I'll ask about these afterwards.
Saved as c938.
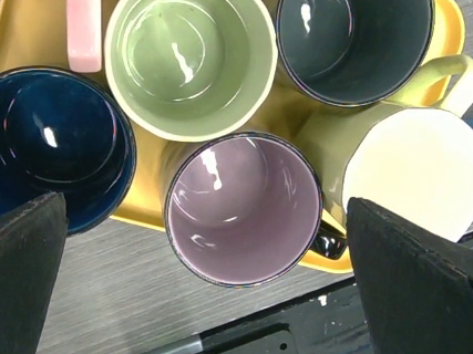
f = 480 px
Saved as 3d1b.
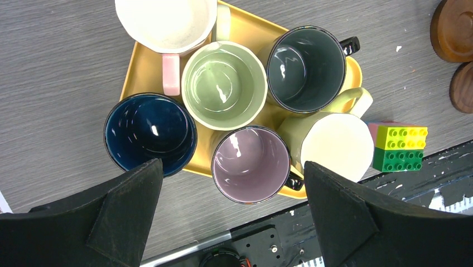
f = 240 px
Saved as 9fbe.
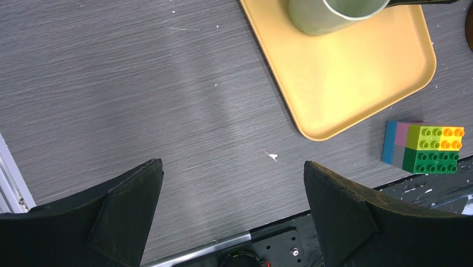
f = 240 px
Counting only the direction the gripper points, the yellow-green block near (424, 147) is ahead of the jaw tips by 10.1 cm.
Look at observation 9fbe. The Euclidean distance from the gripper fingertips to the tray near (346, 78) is 26.3 cm.
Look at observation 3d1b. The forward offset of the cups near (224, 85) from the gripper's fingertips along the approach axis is 17.7 cm.
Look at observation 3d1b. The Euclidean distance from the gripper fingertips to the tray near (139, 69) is 22.0 cm.
